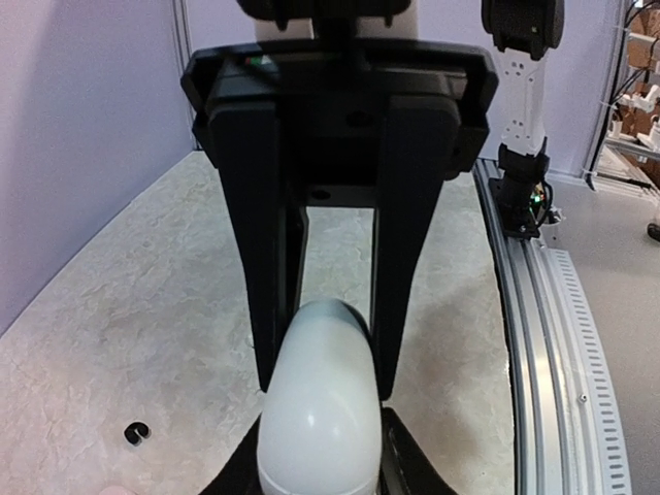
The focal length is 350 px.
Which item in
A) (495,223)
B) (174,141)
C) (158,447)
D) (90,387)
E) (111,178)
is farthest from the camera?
(174,141)

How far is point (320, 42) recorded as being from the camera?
9.3 cm

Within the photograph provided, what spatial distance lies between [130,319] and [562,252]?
66.8cm

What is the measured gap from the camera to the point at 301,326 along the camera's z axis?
0.083 metres

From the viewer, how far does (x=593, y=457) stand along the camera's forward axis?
23.9 cm

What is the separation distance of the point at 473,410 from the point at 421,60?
335 millimetres

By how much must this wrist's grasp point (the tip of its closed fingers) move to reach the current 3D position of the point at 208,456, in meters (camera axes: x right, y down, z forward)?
(-0.113, 0.151, 0.188)

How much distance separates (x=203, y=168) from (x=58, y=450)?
65.4 cm

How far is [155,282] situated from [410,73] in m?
0.489

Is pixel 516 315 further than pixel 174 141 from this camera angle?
No

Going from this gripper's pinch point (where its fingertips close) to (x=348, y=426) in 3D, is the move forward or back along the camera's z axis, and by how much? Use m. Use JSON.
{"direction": "back", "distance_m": 0.034}

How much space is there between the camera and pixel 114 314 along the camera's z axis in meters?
0.424

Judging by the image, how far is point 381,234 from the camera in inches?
3.35

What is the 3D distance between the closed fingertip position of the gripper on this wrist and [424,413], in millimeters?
268

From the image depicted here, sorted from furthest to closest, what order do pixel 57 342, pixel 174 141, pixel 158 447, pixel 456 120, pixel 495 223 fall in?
pixel 174 141 > pixel 495 223 > pixel 57 342 > pixel 158 447 > pixel 456 120

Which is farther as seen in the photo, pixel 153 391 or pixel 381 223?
pixel 153 391

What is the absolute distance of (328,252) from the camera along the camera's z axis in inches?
20.45

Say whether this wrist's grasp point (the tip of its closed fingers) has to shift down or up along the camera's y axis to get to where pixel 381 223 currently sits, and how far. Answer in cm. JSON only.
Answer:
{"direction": "up", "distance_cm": 5.7}

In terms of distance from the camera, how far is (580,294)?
0.419 metres

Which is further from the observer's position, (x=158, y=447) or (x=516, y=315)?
(x=516, y=315)

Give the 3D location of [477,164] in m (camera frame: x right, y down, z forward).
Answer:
(0.347, -0.180, 0.746)

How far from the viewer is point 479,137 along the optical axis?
0.106 metres

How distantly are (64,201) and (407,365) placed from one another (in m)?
0.625

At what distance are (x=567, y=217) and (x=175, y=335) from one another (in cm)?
70.2

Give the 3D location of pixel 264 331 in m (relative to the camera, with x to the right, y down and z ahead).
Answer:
(-0.016, 0.023, 0.089)

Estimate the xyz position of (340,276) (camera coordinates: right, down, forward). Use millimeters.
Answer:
(19, 47, 478)

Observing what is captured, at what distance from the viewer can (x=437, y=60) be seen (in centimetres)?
9.1
